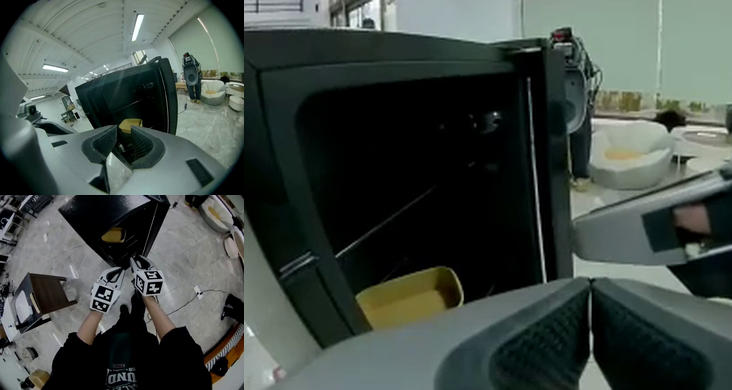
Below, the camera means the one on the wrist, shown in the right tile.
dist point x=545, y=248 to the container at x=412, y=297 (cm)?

24.8 cm.

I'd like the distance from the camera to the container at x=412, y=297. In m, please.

0.477 m.

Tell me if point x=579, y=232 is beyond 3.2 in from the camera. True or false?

True.

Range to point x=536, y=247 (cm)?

50.2 cm.

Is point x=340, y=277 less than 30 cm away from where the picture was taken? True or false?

True.

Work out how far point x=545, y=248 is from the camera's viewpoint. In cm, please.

51.0 cm.

